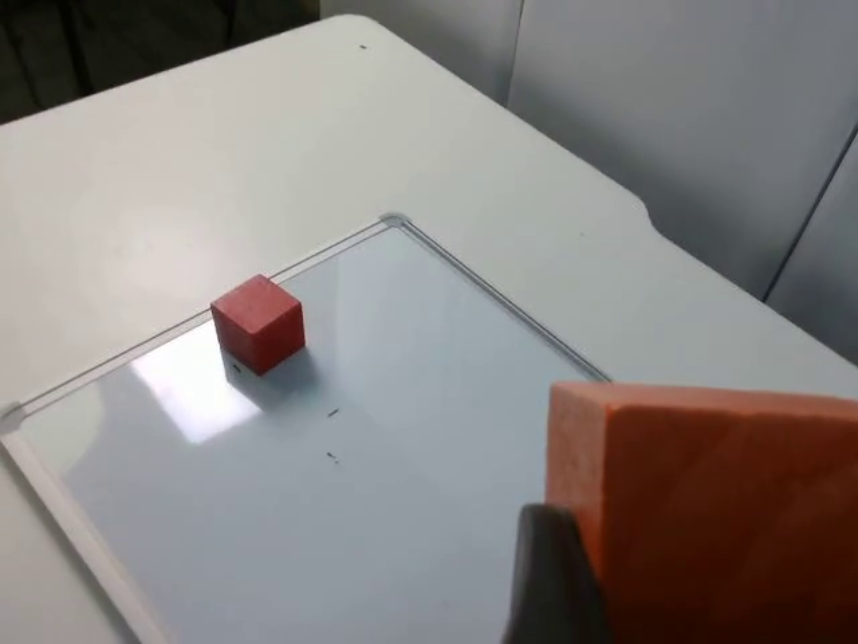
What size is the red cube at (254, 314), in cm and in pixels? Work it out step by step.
Actual size ≈ 6.7 cm
Edge pixels: (236, 287), (283, 358)
Size in the image = √((283 − 236)² + (358 − 287)²) = 85 px
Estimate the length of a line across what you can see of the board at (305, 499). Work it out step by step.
Actual size ≈ 39.6 cm
Edge pixels: (113, 600), (579, 357)
Size in the image = √((579 − 113)² + (600 − 357)²) = 526 px
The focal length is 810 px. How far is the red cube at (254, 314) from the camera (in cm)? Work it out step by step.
Depth = focal length × actual size / size in the image = 810 × 6.7 / 85 = 63.8 cm
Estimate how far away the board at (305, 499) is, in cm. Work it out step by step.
Depth = focal length × actual size / size in the image = 810 × 39.6 / 526 = 61.0 cm
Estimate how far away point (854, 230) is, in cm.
73.2
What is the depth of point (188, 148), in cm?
84.2
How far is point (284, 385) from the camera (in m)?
0.642
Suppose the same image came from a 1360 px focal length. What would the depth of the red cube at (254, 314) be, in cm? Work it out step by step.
Depth = focal length × actual size / size in the image = 1360 × 6.7 / 85 = 107.2 cm
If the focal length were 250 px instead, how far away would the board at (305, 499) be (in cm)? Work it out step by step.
Depth = focal length × actual size / size in the image = 250 × 39.6 / 526 = 18.8 cm
